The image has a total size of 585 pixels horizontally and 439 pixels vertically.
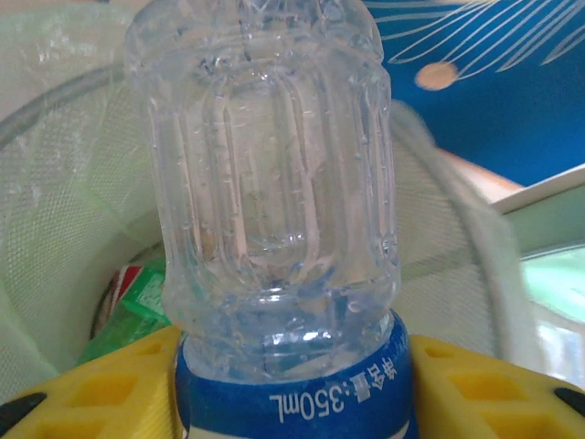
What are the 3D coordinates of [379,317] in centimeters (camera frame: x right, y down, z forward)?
(1.8, 2.1, 7.6)

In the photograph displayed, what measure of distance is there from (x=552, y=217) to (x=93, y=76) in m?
0.53

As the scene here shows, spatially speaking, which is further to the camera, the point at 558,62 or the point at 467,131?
the point at 467,131

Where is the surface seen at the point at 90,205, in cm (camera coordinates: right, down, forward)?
(-12.2, -0.8, 21.5)

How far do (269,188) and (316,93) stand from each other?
0.02 m

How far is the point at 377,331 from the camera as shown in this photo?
0.07 metres

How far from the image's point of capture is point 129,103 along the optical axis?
0.575 ft

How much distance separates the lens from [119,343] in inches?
11.35

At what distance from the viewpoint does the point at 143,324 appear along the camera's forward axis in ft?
0.96

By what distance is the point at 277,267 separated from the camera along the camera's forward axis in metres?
0.07

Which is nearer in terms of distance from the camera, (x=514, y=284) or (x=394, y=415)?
(x=394, y=415)

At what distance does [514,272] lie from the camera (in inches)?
7.67

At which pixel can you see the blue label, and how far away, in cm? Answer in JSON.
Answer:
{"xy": [306, 401], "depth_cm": 6.3}

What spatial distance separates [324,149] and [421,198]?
15.5 cm

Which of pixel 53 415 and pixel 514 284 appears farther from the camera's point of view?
pixel 514 284

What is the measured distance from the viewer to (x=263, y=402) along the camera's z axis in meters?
0.06

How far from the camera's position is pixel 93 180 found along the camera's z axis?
201 mm

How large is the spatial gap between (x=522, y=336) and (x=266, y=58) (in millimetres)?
192
